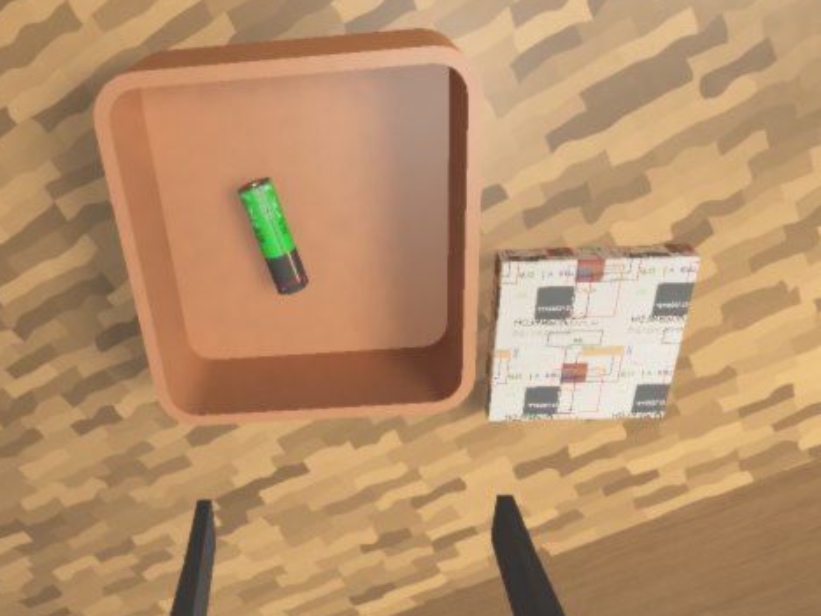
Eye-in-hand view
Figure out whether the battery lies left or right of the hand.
left
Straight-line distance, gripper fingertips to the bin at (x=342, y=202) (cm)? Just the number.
32.2
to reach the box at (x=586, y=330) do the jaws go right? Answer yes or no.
yes
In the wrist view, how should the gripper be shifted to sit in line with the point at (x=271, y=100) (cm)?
2.8 to the left, then 2.1 up
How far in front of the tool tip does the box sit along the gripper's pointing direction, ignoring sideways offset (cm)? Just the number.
29.3
